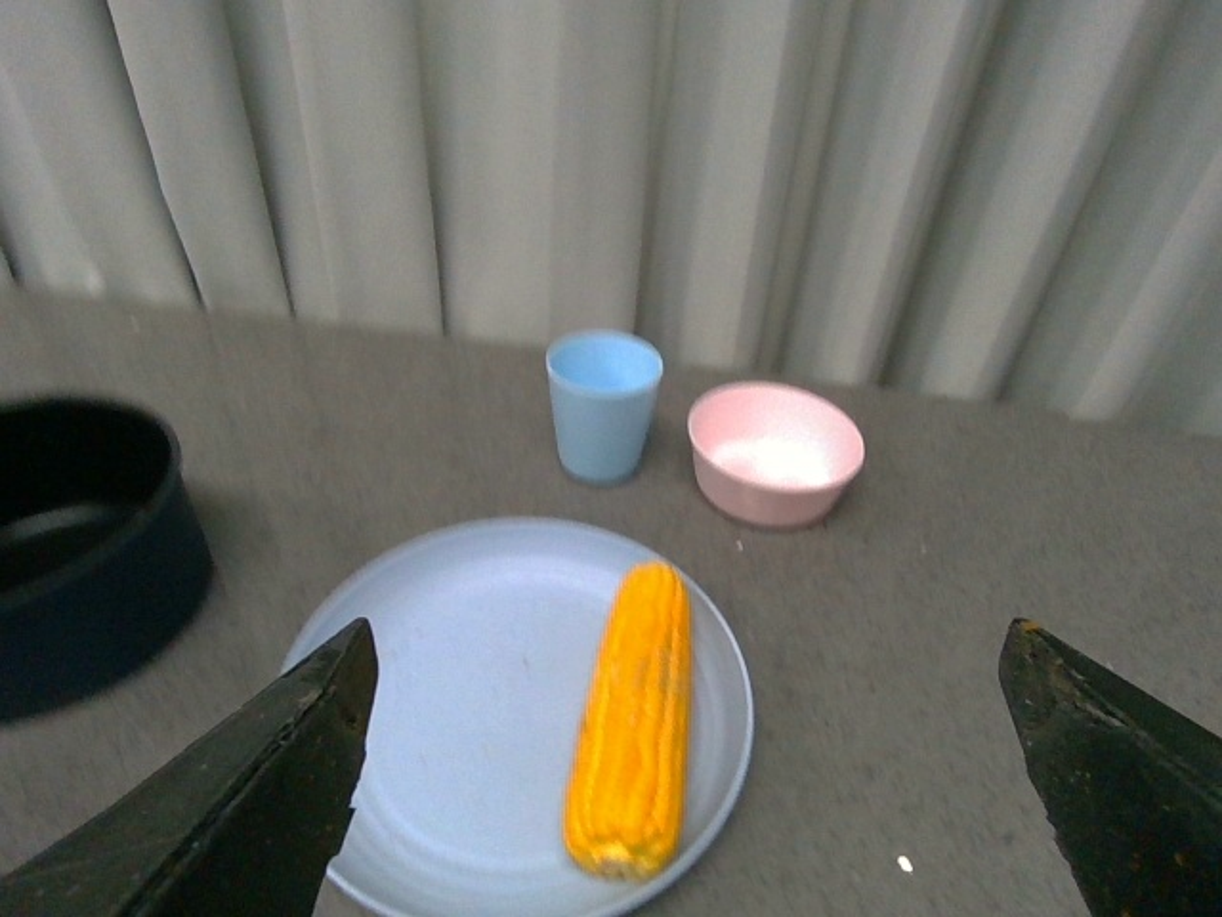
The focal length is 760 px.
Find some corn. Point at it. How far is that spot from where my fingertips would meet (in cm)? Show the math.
Where the fingertips would meet: at (671, 638), depth ≈ 10.0 cm
Corn: at (631, 717), depth ≈ 33.0 cm
Forward = object depth - fingertip depth = 33.0 - 10.0 = 23.0 cm
Right of the fingertips ≈ 0.0 cm
Down from the fingertips ≈ 8.6 cm
Total distance = √(forward² + right² + down²) = √(23.0² + 0.0² + 8.6²) = 24.6 cm
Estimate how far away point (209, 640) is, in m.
0.415
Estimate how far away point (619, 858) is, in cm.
29.7
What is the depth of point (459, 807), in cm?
34.5
